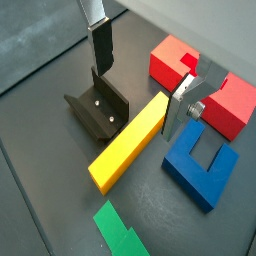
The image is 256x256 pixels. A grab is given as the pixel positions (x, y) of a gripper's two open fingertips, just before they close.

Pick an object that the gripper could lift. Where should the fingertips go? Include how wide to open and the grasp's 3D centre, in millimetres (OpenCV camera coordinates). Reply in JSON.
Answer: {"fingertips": [[184, 210], [198, 157]], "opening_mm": 88, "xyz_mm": [125, 76, 290]}

